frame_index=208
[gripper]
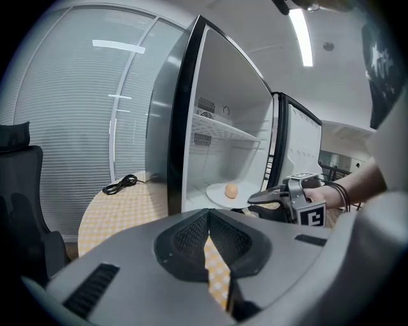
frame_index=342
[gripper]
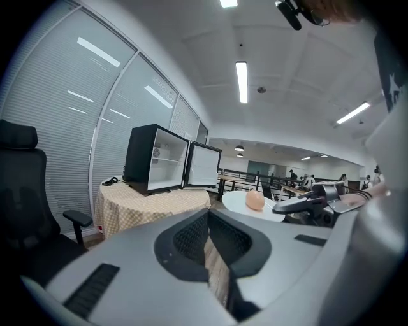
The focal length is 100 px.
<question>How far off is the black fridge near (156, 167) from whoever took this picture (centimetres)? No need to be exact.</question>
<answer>86 centimetres</answer>
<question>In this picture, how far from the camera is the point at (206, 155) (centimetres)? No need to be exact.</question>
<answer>102 centimetres</answer>
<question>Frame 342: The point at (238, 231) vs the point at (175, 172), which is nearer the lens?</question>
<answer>the point at (238, 231)</answer>
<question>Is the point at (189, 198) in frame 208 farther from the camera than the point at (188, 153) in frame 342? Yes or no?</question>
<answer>no</answer>
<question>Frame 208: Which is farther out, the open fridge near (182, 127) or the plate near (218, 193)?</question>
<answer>the plate</answer>
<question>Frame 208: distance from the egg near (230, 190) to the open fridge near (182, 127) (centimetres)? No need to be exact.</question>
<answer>24 centimetres</answer>
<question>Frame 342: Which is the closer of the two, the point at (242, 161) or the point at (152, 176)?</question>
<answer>the point at (152, 176)</answer>
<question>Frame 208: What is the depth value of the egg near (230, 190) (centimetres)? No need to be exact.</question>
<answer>29 centimetres</answer>
